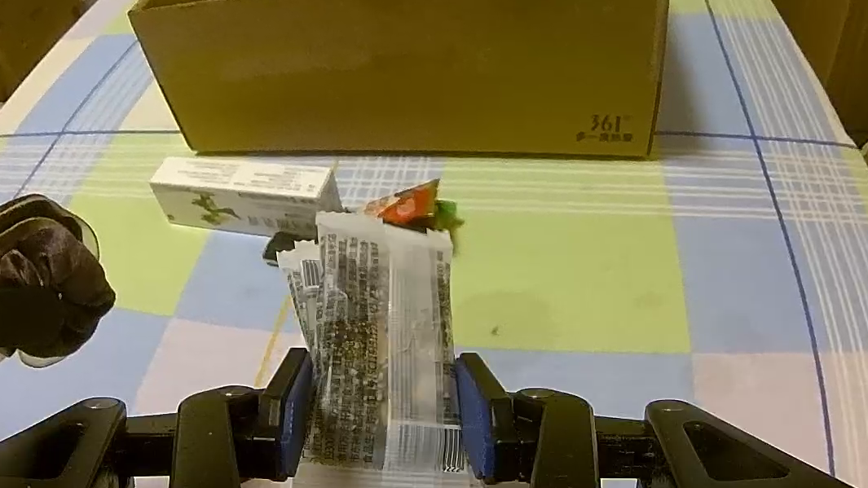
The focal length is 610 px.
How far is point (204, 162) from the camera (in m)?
0.390
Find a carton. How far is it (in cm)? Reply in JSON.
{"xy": [455, 10], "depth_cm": 32.3}
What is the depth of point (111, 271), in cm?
38.7
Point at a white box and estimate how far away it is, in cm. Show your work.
Position in the image: (201, 191)
Edges: (242, 232), (249, 159)
Apparent size = sqrt((249 - 242)**2 + (232 - 159)**2) = 73 px
Real size ~ 4.7 cm
Depth = focal length * real size / apparent size = 610 * 4.7 / 73 = 39.3 cm
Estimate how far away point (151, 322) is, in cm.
35.3
